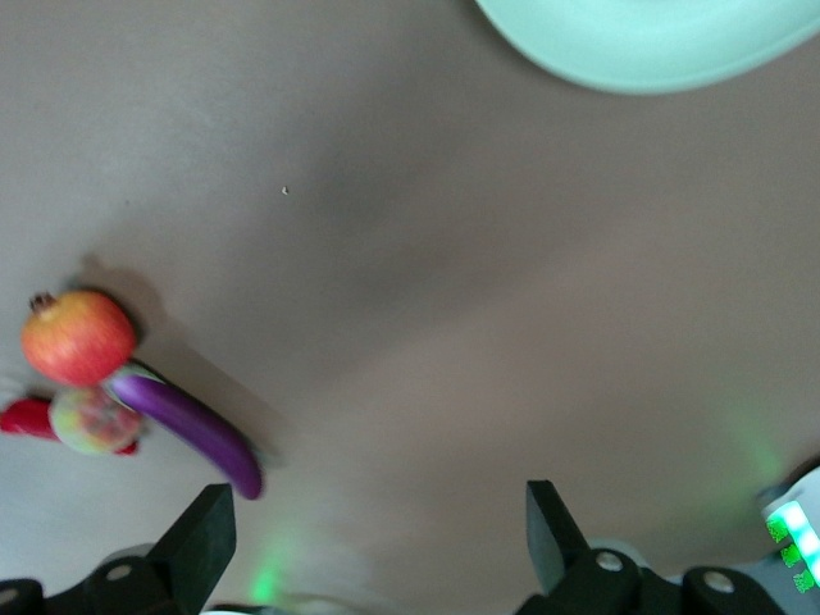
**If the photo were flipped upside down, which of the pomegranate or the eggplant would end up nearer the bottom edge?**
The pomegranate.

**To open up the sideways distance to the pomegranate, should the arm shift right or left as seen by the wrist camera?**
Right.

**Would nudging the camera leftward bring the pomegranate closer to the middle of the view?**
Yes.

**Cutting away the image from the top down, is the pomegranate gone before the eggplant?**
Yes.

